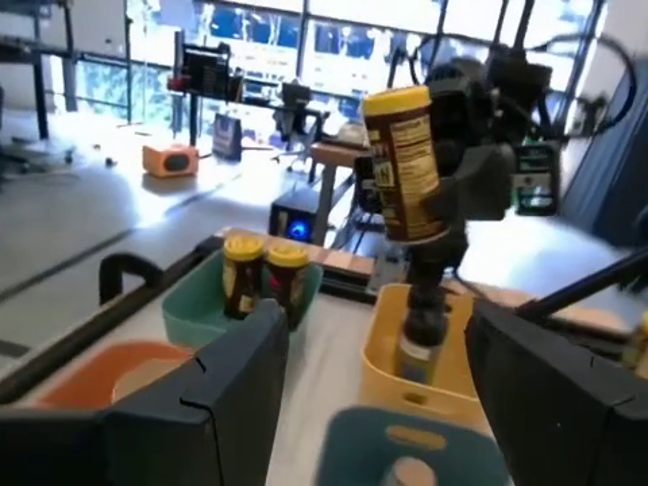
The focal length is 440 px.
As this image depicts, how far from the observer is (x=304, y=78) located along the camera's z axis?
13.498ft

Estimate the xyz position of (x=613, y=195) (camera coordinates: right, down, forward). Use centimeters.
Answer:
(239.1, -39.5, 352.2)

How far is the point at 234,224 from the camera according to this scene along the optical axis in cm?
325.2

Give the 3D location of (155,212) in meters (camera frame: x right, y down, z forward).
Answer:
(-1.249, -0.225, 3.281)

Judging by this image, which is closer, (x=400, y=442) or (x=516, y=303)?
(x=400, y=442)

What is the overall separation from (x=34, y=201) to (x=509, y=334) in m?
3.725

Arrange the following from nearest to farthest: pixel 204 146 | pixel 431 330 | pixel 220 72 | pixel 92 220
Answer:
1. pixel 431 330
2. pixel 92 220
3. pixel 220 72
4. pixel 204 146

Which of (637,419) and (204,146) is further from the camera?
(204,146)

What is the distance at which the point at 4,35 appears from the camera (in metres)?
3.670

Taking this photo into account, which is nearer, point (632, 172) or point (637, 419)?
point (637, 419)

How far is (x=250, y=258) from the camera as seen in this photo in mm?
546

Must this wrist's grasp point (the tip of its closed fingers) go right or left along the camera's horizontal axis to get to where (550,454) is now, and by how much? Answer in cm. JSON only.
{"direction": "right", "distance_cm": 2.4}

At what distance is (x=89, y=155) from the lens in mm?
4175

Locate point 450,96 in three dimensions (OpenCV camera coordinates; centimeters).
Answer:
(10.7, -12.4, 36.9)

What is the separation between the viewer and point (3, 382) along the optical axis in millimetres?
412

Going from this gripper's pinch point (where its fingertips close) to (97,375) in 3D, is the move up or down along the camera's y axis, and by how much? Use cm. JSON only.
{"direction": "down", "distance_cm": 9.1}

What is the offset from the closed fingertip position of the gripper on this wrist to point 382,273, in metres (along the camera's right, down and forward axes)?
(0.088, 0.032, 0.640)

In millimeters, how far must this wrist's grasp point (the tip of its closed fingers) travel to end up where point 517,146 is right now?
286

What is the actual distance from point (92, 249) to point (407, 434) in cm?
264.9

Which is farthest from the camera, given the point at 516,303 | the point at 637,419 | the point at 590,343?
the point at 516,303

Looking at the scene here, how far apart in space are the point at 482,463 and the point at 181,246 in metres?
2.666

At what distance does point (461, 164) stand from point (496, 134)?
1.71 inches

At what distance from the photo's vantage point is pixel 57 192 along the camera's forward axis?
337.5cm

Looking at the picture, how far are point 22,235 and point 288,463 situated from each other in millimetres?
2867

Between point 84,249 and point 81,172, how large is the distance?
165.4 centimetres

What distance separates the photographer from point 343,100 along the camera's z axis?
157.37 inches

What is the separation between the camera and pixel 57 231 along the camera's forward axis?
2.759 meters
